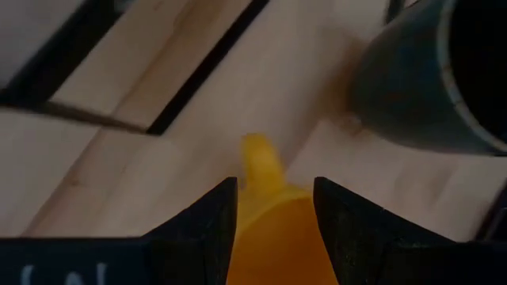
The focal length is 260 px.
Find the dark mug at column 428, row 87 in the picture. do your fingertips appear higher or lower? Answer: lower
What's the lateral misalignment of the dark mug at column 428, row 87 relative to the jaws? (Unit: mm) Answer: right 72
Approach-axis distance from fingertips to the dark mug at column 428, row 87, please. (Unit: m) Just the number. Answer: 0.027
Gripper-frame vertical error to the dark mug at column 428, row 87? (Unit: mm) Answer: up 40
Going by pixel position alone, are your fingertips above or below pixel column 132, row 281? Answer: above
